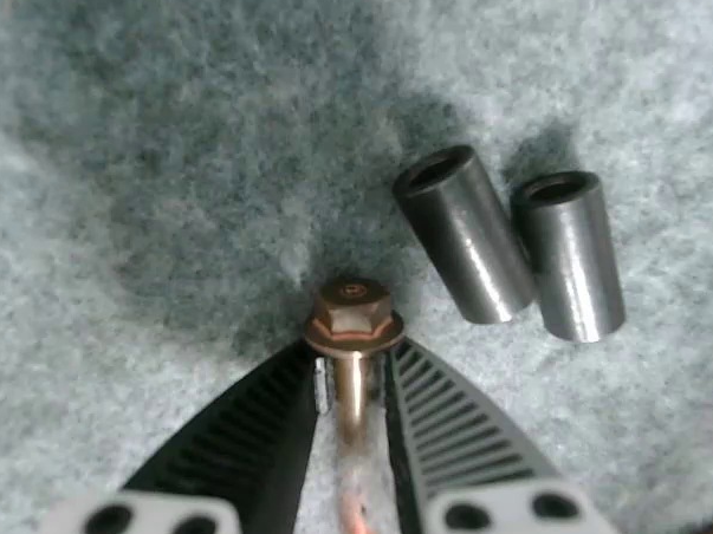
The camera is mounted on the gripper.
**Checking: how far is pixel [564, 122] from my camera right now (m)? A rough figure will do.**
Looks like 0.12 m.

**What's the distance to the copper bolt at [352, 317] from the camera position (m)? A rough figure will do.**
0.11 m, roughly.

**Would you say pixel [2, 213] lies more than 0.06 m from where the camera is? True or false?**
true

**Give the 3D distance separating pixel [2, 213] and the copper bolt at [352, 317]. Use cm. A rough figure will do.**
Looks like 7 cm.

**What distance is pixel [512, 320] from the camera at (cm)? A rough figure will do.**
13 cm or so.

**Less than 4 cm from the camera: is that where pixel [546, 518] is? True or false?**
false

